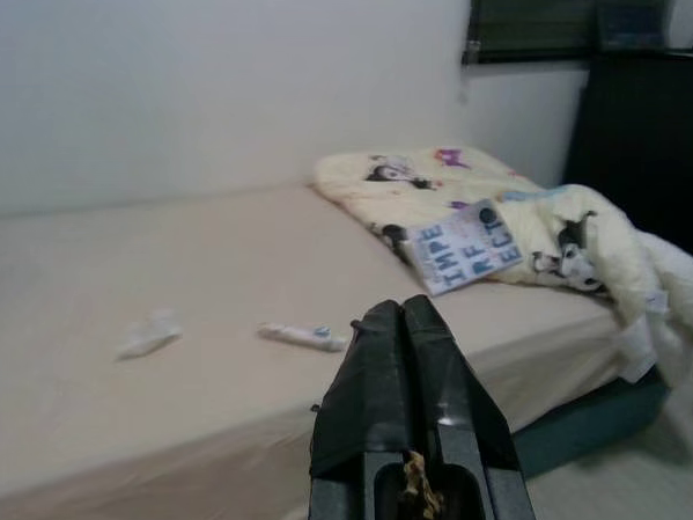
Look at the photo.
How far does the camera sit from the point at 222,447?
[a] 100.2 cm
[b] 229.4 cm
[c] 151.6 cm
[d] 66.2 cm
[d]
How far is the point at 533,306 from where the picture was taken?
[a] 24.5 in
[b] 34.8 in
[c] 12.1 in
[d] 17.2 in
[b]
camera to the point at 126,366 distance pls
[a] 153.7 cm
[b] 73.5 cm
[b]
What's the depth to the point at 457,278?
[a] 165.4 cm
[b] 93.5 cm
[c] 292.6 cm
[b]
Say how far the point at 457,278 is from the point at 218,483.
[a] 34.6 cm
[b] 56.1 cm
[b]
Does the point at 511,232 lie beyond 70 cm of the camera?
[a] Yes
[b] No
[a]
